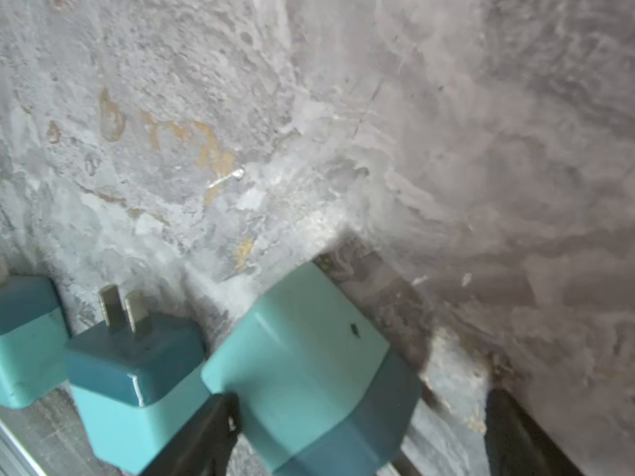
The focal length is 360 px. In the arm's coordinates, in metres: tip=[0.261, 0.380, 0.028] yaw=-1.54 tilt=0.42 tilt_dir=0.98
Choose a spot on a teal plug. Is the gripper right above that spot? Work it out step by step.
Teal plug: at (308, 354)
Where the gripper would land: (368, 415)
Gap right in the picture ≈ -0.011 m
Gap up in the picture ≈ 0.021 m
Picture right, in the arm's axes = (cos(yaw), sin(yaw)) = (cos(-1.54), sin(-1.54)) = (0.031, -1.000)
Picture up, in the arm's axes = (-sin(yaw), cos(yaw)) = (1.000, 0.031)
Move = gap right × picture right + gap up × picture up = -0.011 × (0.031, -1.000) + 0.021 × (1.000, 0.031) = (0.021, 0.012) m
Target = tip + move = (0.261, 0.380) + (0.021, 0.012) = (0.282, 0.392) m
Length of the move = √(0.021² + 0.012²) = 0.024 m
Lined up (within 0.02 m)? 0.024 ≥ 0.02, so no
